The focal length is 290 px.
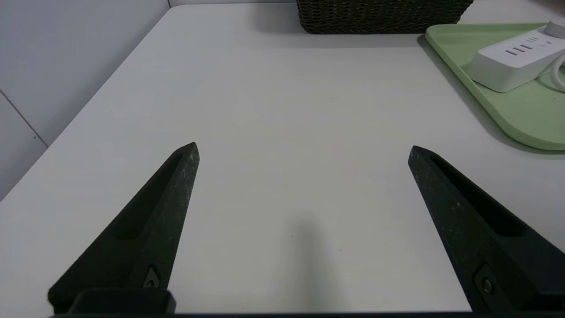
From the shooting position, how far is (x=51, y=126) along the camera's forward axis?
0.952 ft

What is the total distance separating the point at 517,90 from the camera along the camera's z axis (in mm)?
307

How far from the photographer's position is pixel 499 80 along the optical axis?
0.978 feet

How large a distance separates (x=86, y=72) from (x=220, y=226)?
0.28 metres

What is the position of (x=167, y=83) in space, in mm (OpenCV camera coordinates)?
(-140, -95, 346)

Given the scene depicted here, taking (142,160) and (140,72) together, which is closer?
(142,160)

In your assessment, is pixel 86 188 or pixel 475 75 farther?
pixel 475 75

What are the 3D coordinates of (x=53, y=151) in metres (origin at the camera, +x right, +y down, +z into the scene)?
(-0.214, -0.009, 0.263)

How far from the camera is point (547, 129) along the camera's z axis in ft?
0.86

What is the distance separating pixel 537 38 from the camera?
327 millimetres

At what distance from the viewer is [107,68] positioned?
1.245 ft

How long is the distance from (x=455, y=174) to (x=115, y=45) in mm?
449

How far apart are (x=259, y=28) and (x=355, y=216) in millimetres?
370

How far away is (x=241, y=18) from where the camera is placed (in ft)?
1.63

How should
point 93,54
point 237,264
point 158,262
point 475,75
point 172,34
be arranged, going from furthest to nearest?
1. point 172,34
2. point 93,54
3. point 475,75
4. point 237,264
5. point 158,262

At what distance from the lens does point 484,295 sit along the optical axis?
0.08 m

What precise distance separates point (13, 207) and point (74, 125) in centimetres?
10.2

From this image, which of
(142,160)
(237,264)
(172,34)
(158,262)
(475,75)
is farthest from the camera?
(172,34)

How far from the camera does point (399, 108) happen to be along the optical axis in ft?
0.96

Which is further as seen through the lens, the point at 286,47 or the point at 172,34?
the point at 172,34

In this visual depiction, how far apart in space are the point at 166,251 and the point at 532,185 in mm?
264

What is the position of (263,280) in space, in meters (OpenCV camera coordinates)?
(-0.011, 0.073, 0.173)

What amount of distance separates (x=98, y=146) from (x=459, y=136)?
1.102 ft
